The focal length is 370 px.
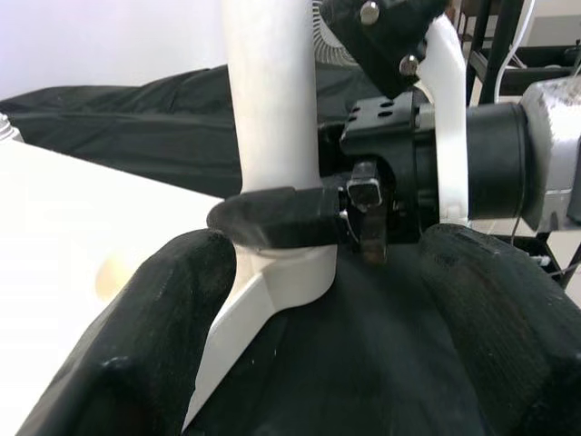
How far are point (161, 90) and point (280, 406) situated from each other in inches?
19.22

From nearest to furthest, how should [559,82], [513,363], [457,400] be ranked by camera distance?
[513,363], [559,82], [457,400]

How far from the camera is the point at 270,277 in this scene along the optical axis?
18.9 centimetres

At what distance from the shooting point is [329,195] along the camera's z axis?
0.440 ft

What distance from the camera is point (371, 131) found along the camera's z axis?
13.5cm

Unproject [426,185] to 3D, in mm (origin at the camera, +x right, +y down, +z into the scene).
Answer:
(47, -11, 132)

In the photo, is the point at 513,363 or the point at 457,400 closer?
the point at 513,363

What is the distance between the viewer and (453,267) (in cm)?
8.0

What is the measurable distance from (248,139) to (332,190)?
5.1 cm

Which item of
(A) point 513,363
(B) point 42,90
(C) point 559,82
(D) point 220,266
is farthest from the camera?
(B) point 42,90

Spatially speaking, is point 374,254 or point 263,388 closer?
point 374,254

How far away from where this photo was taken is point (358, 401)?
0.173 m

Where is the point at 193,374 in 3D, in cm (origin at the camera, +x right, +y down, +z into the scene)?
(-2.0, 3.1, 7.3)

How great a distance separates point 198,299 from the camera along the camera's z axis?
0.075 m

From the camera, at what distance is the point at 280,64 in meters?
0.149

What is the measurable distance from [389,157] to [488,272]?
7.0 cm

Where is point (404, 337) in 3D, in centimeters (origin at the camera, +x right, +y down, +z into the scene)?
(5.9, 6.5, 19.7)

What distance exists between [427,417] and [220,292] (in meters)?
0.128

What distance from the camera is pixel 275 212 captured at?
5.58 inches

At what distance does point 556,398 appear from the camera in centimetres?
5.5

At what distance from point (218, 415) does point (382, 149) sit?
14.4 centimetres

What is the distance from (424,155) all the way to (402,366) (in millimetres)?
112
